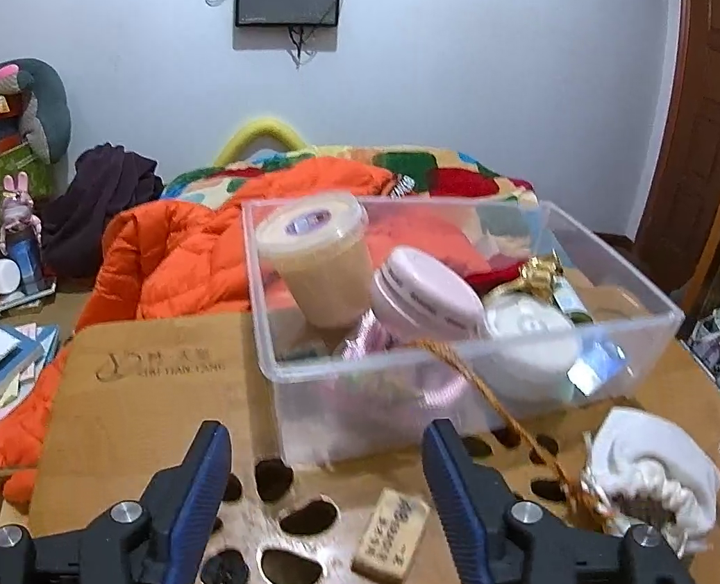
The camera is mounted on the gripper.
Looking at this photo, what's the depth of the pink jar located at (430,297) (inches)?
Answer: 8.0 inches
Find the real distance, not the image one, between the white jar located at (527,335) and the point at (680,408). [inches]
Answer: 8.2 inches
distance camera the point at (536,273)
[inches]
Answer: 10.3 inches
